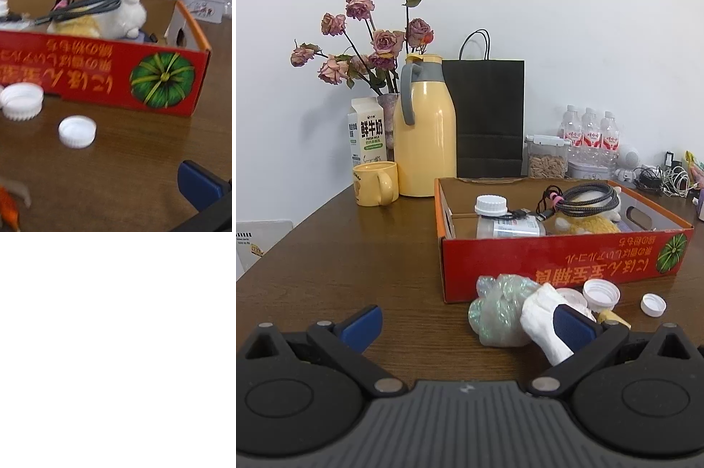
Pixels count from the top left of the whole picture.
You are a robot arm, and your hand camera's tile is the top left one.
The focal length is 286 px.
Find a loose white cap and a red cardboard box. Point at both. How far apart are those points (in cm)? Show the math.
Loose white cap: pixel (77, 131), depth ≈ 23.1 cm
Red cardboard box: pixel (86, 73), depth ≈ 26.3 cm
Gap across the image ≈ 5.0 cm
Depth gap = 26.3 − 23.1 = 3.2 cm
Straight-line distance = √(gap across the image² + depth gap²) = √(5.0² + 3.2²) = 5.9 cm
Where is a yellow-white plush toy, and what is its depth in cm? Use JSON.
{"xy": [117, 20], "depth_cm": 32.5}
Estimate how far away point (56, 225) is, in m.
0.165
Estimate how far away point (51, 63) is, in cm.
26.3
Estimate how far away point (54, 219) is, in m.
0.169
